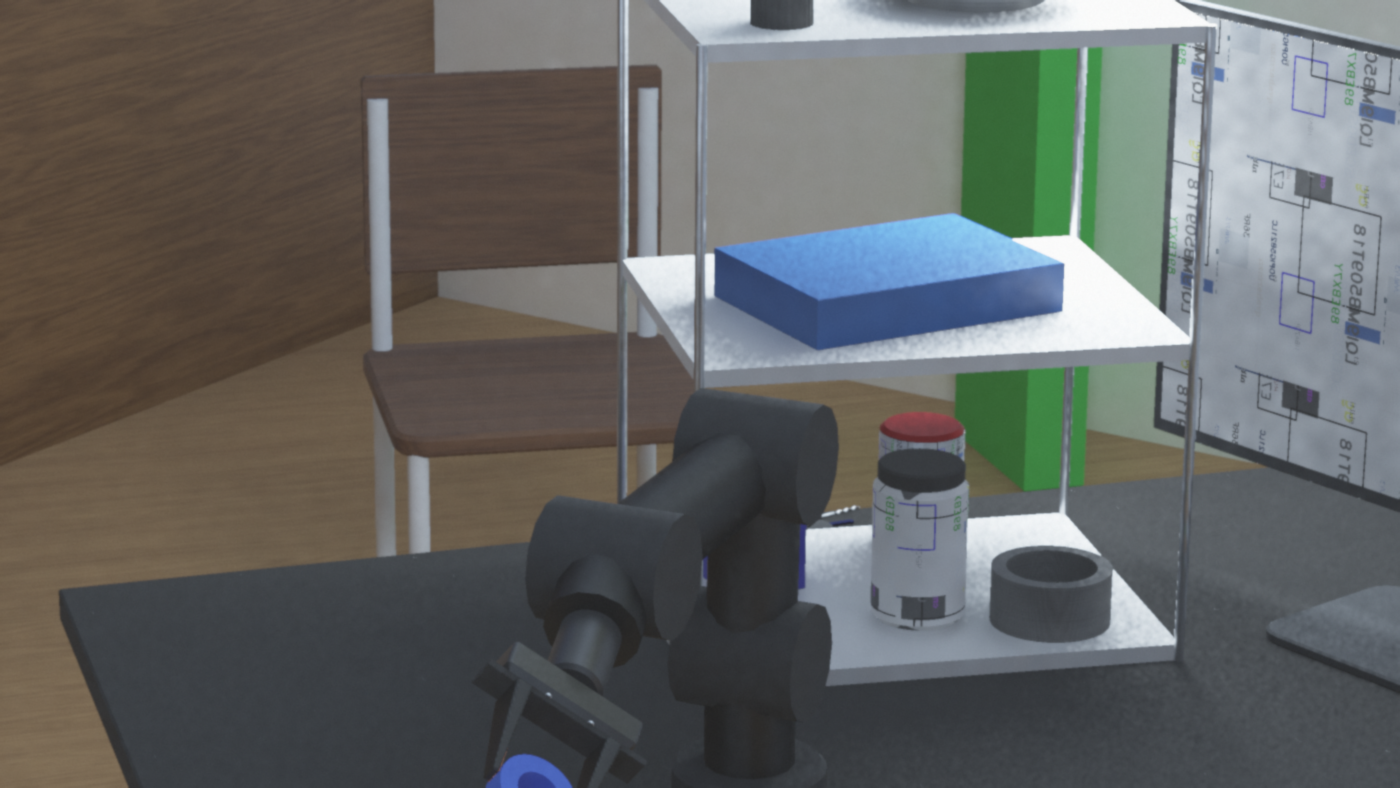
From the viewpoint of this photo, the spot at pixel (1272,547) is 3.3 m away.
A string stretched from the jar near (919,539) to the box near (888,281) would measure 0.2 m.
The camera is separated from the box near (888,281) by 3.0 m.
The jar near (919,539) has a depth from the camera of 3.0 m.
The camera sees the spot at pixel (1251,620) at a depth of 3.1 m.
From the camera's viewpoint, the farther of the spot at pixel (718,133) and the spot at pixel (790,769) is the spot at pixel (718,133).
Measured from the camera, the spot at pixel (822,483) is 2.7 m away.
